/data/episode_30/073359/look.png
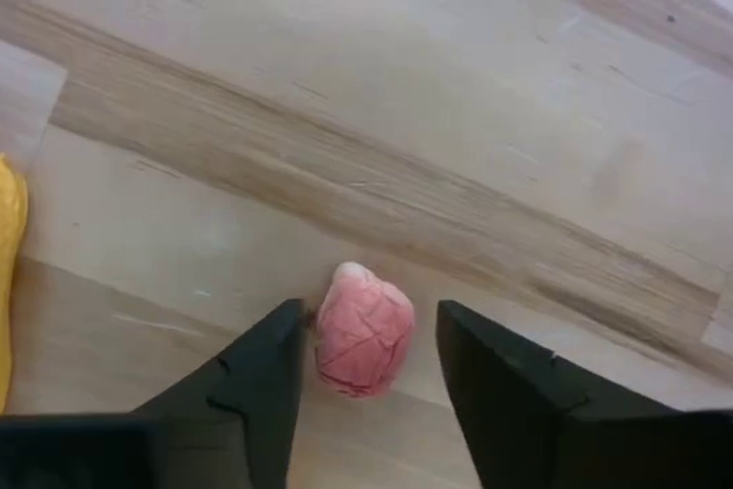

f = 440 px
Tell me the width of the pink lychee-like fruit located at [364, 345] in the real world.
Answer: 0.9 in
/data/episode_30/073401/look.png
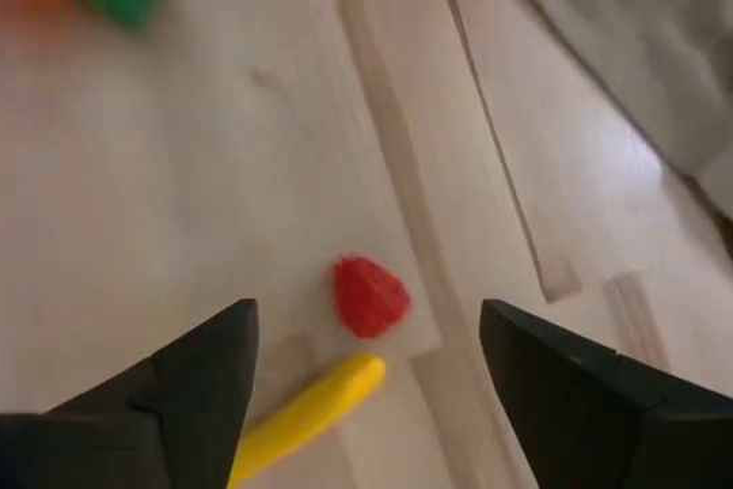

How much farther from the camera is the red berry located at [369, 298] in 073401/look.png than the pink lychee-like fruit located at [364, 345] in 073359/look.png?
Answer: 1.6 in
